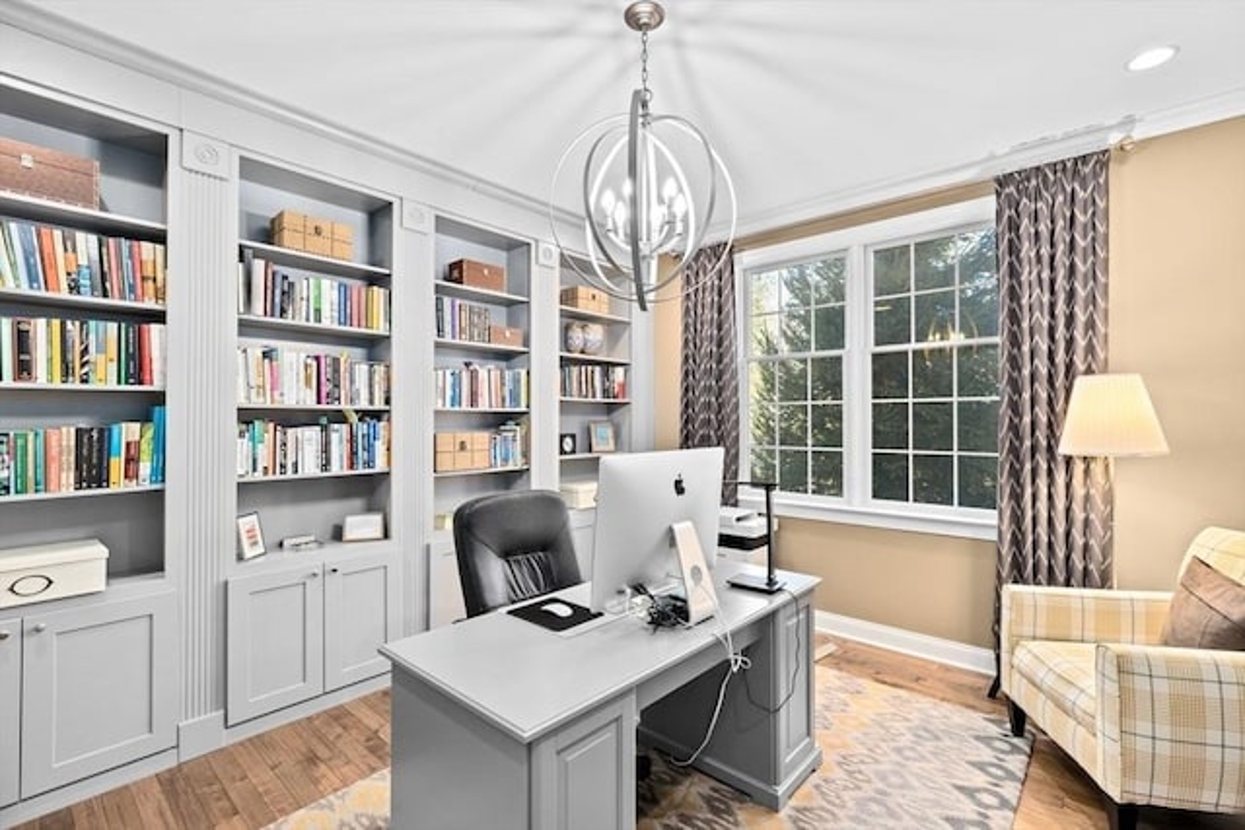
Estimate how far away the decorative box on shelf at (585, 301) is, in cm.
412.1
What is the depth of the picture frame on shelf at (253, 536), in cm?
259.4
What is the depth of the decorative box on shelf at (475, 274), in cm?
349.0
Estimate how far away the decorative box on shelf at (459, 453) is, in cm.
335.4
